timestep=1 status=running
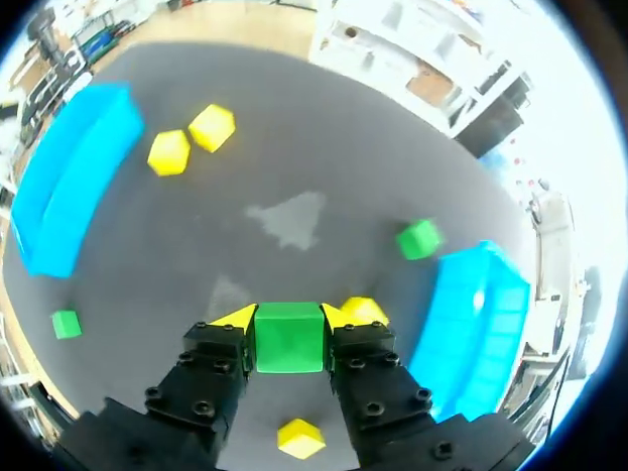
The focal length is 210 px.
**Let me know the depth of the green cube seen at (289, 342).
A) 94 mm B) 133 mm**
A

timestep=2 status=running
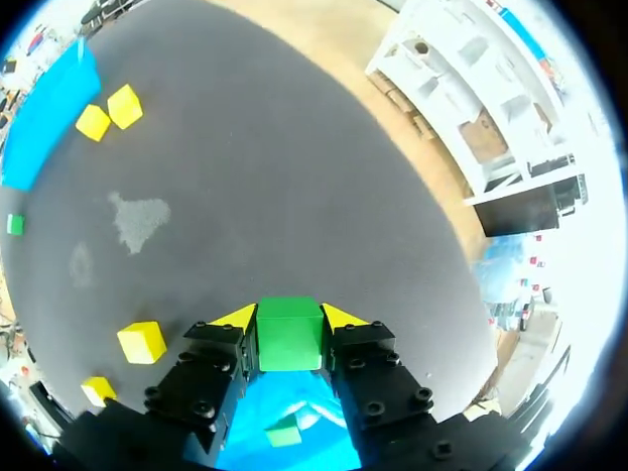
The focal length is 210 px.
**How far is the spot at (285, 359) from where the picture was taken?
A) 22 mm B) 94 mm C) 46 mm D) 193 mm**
B

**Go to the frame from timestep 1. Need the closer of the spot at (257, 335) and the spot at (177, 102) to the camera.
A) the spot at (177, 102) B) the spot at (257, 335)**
B

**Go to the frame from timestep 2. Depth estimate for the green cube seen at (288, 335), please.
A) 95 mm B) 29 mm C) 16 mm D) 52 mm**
A

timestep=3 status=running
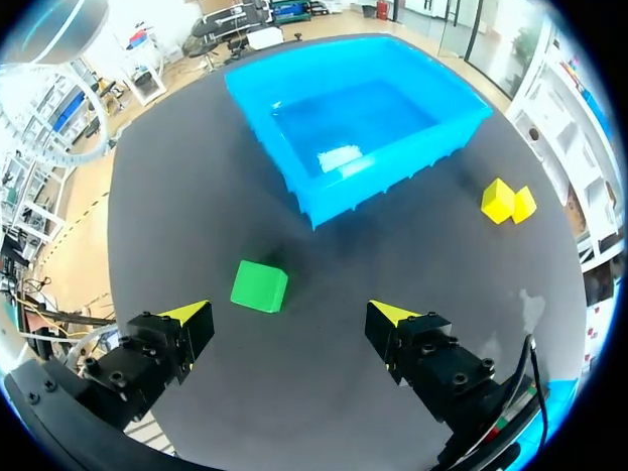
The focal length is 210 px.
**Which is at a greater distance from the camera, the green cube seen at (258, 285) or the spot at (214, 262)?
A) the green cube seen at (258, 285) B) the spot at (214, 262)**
B

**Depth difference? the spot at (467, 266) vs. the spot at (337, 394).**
23 mm

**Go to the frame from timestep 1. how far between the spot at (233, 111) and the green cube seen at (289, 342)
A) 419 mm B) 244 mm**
B

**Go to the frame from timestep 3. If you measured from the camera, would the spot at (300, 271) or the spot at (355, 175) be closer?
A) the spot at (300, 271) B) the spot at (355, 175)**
B

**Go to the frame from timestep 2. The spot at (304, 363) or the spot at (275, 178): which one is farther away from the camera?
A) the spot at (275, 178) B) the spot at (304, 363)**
A

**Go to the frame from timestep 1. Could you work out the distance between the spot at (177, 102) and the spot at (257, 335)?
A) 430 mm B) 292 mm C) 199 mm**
B

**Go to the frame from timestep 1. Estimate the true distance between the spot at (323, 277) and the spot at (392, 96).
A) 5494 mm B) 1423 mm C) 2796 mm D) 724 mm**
B

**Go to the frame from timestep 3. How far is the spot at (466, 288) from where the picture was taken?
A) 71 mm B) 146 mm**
B

